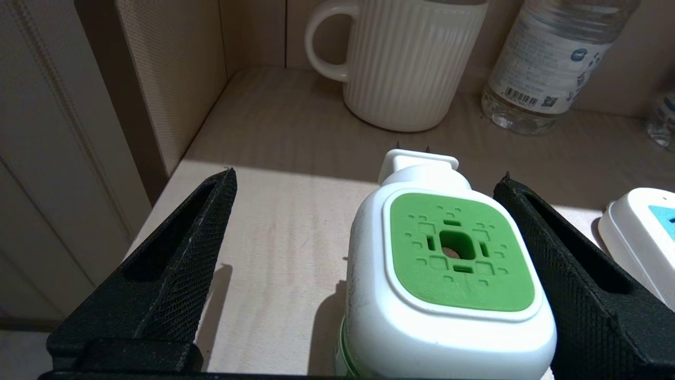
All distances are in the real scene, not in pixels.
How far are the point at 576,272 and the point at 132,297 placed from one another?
0.098 metres

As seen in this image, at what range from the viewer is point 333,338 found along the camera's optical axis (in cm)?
14.5

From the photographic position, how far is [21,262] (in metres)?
0.632

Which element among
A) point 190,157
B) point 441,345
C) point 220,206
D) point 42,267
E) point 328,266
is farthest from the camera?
point 42,267

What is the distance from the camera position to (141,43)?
0.153 metres

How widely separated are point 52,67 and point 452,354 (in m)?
0.450

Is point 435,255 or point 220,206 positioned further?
point 220,206

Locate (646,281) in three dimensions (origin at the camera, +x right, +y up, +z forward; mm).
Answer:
(157, -44, 173)

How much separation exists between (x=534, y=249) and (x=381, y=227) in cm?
4.2

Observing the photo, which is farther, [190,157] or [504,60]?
[504,60]

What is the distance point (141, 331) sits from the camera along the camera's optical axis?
6.5cm

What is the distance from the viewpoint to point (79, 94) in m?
0.372

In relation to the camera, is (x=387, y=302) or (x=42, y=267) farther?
(x=42, y=267)

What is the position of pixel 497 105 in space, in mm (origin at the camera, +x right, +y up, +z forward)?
(130, 73, 279)

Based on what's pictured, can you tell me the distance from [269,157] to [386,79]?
3.79 inches

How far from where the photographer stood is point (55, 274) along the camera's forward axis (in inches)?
26.29

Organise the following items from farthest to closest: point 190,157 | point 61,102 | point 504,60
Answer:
point 61,102
point 504,60
point 190,157

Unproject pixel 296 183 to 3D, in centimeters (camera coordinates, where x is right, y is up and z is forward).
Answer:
(-2.5, 0.7, 20.7)

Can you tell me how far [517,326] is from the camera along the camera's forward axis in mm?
73

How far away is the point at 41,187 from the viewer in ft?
1.573

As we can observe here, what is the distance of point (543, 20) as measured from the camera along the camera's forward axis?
232 mm

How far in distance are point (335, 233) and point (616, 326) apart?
0.425 feet

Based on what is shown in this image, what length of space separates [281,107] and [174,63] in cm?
8.9
